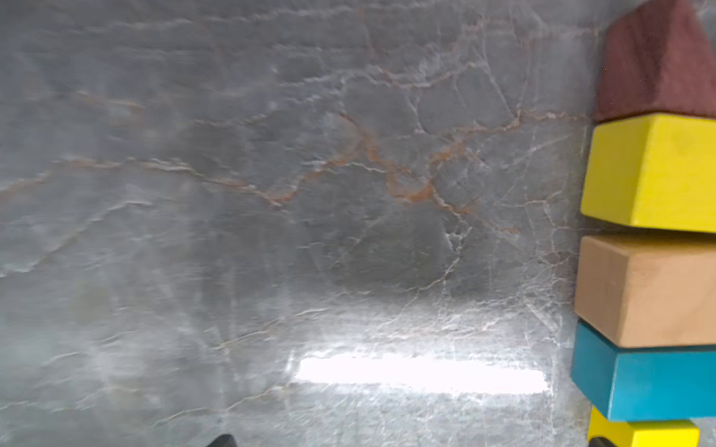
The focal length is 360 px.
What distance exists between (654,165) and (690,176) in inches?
0.42

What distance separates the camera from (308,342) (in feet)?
0.434

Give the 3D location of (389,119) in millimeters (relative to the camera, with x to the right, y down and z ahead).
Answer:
(11, -32, 120)

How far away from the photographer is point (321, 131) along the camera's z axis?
4.79 inches

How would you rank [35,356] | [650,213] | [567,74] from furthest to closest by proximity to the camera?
[35,356] → [567,74] → [650,213]

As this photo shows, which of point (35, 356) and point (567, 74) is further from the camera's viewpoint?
point (35, 356)

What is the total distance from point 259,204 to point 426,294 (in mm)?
65

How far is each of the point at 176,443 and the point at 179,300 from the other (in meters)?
0.055

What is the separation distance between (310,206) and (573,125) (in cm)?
9.3

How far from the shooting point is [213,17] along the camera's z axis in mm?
119

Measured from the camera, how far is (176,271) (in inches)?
5.16

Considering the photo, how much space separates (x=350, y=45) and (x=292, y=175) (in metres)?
0.042

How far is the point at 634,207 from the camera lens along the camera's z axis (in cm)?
9.3

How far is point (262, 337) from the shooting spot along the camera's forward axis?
0.133 meters

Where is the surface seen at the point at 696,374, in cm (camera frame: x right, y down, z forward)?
(11.3, 4.7, 10.1)

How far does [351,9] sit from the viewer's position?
11.6 cm

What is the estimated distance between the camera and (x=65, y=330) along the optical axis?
5.37 inches

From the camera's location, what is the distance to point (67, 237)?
0.131m

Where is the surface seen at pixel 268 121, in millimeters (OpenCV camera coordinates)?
(-28, -30, 122)

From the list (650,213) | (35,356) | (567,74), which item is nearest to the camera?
(650,213)

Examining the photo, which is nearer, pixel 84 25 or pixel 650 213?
pixel 650 213

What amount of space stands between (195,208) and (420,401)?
104 mm

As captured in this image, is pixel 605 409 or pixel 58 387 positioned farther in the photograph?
pixel 58 387
